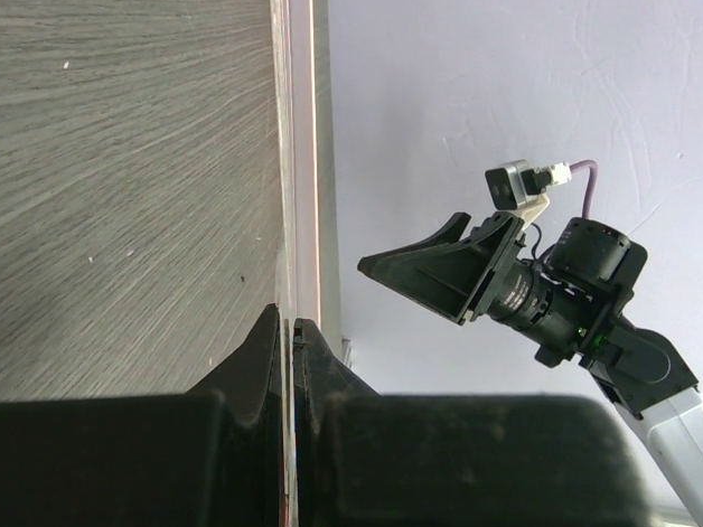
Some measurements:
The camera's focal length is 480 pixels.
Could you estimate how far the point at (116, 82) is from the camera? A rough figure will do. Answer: 16cm
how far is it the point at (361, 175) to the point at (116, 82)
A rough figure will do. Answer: 48cm
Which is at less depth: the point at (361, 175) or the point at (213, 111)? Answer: the point at (213, 111)
